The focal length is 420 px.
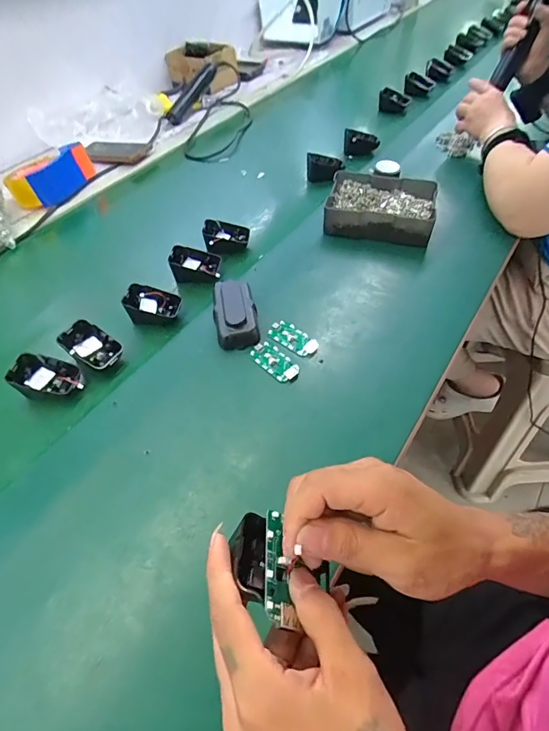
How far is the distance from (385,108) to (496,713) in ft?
3.479

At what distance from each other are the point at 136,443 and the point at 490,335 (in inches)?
27.22

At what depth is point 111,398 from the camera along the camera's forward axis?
46.6 centimetres

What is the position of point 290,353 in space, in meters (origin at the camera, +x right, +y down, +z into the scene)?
(0.019, -0.014, 0.493)

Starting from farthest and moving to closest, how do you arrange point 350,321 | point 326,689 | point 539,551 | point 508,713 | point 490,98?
point 490,98 → point 350,321 → point 508,713 → point 539,551 → point 326,689

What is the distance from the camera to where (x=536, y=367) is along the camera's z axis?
0.826 m

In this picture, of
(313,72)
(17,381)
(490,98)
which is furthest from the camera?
(313,72)

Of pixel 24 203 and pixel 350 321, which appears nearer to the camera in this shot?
pixel 350 321

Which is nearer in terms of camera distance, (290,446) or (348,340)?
(290,446)

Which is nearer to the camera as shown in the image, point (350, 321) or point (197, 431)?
point (197, 431)

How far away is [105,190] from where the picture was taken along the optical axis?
864mm

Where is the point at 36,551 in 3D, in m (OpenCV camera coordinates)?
(-0.209, 0.163, 0.370)

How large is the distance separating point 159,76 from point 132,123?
77.9cm

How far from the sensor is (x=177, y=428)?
17.00 inches

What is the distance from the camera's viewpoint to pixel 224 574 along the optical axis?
224 mm

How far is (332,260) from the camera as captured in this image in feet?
1.991

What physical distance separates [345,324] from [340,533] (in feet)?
1.087

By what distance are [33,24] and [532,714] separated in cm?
211.0

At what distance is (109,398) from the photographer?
1.527ft

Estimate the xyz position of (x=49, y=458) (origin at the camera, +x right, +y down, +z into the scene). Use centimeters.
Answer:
(-22.8, 9.5, 42.8)

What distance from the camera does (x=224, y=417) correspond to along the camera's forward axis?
1.415 ft

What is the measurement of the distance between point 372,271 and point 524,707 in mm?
492

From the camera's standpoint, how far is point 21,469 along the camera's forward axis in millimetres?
424
